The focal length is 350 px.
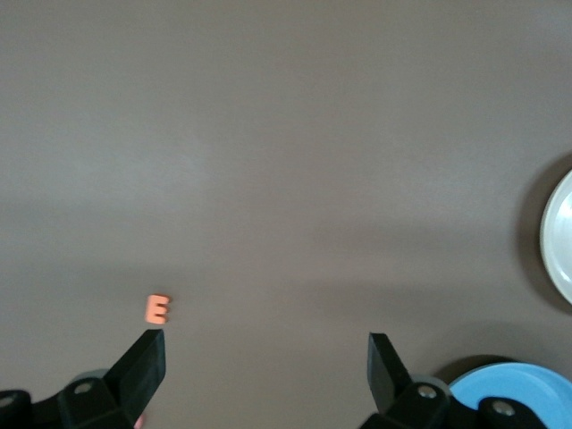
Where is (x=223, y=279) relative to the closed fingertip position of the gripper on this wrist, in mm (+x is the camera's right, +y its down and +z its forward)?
(-63, 7, 227)

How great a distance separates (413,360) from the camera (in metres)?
0.398

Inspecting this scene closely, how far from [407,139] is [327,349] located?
0.254m

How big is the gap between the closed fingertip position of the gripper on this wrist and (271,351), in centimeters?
24.8

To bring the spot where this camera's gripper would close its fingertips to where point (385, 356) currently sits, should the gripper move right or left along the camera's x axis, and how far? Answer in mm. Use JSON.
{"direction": "right", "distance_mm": 46}

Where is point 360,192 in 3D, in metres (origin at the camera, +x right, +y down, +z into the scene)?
(0.080, -0.029, 0.388)

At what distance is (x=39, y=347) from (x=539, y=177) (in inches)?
23.67

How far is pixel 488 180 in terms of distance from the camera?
39.0cm

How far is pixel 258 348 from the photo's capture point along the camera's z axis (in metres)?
0.395

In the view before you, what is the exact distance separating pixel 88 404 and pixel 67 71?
39.7cm

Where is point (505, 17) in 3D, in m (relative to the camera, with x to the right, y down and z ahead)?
(0.240, -0.223, 0.381)

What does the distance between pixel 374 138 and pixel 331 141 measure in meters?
0.049

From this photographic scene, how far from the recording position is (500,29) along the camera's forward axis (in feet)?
1.253

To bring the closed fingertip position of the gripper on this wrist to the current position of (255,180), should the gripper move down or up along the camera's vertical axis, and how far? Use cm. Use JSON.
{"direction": "up", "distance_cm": 10.4}

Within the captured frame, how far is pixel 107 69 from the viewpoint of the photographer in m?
0.378

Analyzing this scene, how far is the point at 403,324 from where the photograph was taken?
0.396 meters

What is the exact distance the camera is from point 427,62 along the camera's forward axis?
38.2 centimetres

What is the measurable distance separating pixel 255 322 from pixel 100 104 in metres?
0.298

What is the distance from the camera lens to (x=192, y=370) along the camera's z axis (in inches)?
15.57

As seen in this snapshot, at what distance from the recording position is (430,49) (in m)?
0.382

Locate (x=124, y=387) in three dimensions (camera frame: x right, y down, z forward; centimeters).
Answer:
(-5.5, 5.7, 11.6)

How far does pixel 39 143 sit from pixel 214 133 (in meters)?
0.194
